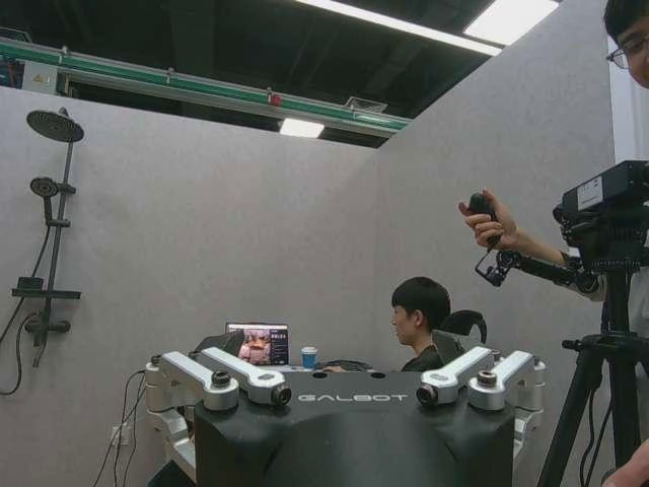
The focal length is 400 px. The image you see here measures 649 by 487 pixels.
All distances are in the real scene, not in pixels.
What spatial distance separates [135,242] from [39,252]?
0.468 metres

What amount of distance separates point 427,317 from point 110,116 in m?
2.042

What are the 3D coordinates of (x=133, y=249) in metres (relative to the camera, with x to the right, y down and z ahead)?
(-1.041, 0.020, 2.207)

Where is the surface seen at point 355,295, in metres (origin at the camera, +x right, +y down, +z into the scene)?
(0.230, 0.325, 2.576)

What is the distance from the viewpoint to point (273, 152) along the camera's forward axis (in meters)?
2.525

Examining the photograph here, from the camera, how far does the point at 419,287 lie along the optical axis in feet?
4.990

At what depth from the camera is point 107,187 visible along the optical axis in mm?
2206

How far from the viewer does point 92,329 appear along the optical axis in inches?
82.54

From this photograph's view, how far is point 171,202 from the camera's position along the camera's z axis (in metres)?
2.302

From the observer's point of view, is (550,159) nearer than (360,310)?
Yes

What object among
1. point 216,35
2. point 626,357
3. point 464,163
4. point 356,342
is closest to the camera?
point 626,357

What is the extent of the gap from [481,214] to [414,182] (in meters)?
1.356

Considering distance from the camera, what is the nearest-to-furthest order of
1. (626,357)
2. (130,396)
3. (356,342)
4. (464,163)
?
(626,357) < (464,163) < (130,396) < (356,342)

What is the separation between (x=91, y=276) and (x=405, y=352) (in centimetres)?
174.4

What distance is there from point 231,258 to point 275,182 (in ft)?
1.812

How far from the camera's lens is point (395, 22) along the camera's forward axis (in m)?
3.639

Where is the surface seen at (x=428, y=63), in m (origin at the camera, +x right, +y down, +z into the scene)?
(1.376, -2.311, 5.013)

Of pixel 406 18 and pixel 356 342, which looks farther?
pixel 406 18

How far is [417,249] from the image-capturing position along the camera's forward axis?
215.9 cm

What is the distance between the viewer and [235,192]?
95.36 inches

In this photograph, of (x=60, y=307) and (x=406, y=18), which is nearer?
(x=60, y=307)

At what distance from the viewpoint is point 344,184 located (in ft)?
8.696

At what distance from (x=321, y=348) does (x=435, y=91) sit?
13.774 ft
